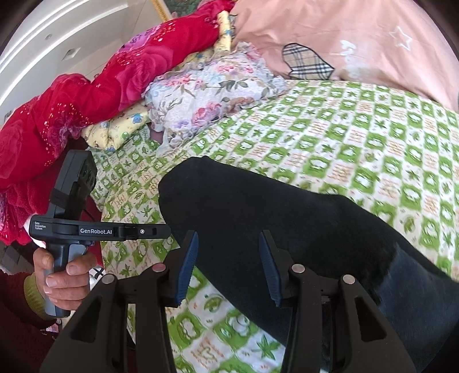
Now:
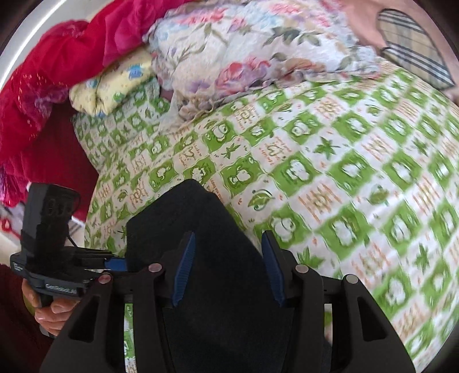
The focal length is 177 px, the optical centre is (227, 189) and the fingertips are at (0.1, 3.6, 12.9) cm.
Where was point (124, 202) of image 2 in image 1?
[141, 198]
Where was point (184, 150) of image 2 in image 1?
[180, 158]
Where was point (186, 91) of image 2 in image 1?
[175, 127]
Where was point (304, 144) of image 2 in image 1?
[246, 135]
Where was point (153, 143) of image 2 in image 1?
[155, 163]
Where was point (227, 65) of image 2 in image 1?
[196, 110]
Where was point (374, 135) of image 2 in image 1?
[281, 119]
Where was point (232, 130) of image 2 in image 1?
[207, 141]
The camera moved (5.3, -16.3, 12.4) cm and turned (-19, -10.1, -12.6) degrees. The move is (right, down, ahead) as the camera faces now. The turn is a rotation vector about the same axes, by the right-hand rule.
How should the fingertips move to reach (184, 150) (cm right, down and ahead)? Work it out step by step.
In image 1: (180, 158)
Lens distortion: small
With the camera's turn undone = (180, 158) rotated by (19, 10.1, 12.6) degrees = (224, 86)
Disparity in y = 86 - 150 = -64 px
Pixels from centre = 86 - 189 = -103 px
Depth = (focal length · move down - pixels from centre · move ahead) / disparity = (177 · (-16.3) - (-103) · 12.4) / (-64) = (-2885.1 - (-1277.2)) / (-64) = -1607.9 / (-64) = 25.1 cm
Right of the camera ≈ -6.3 cm
Down from the camera ≈ -5.7 cm
From the fingertips = (right, down, depth) - fingertips = (-6.3, -5.7, 25.1) - (0.1, 3.6, 12.9) = (-6.4, -9.3, 12.2) cm
Between the fingers? no
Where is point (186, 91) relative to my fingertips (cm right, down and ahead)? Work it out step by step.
In image 1: (175, 127)
Lens distortion: too large to triangulate
Depth ≈ 25.7 cm
Right of the camera ≈ -6.8 cm
Down from the camera ≈ -16.3 cm
From the fingertips = (right, down, depth) - fingertips = (-6.8, -16.3, 25.7) - (0.1, 3.6, 12.9) = (-6.9, -19.9, 12.8) cm
Between the fingers? no
